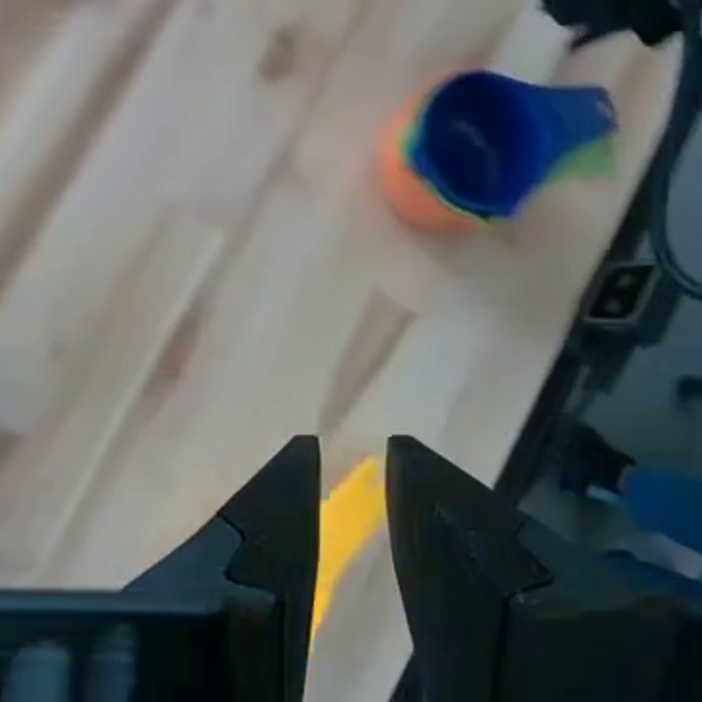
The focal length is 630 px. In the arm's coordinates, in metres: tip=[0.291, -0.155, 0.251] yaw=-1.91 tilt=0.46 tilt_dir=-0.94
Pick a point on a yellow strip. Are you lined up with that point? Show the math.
Yellow strip: pixel (342, 546)
Where the gripper would land: (200, 402)
Gap right in the image ≈ 0.073 m
Gap up in the image ≈ -0.079 m
Image right, in the arm's axes = (cos(yaw), sin(yaw)) = (cos(-1.91), sin(-1.91)) = (-0.333, -0.943)
Image up, in the arm's axes = (-sin(yaw), cos(yaw)) = (0.943, -0.333)
Move = gap right * image right + gap up * image up = 0.073 * (-0.333, -0.943) + (-0.079) * (0.943, -0.333) = (-0.099, -0.043) m
New position = tip + move = (0.291, -0.155) + (-0.099, -0.043) = (0.192, -0.198) m
Distance to move = sqrt((-0.099)^2 + (-0.043)^2) = 0.108 m
Lined up (within 0.02 m)? 0.108 >= 0.02, so no
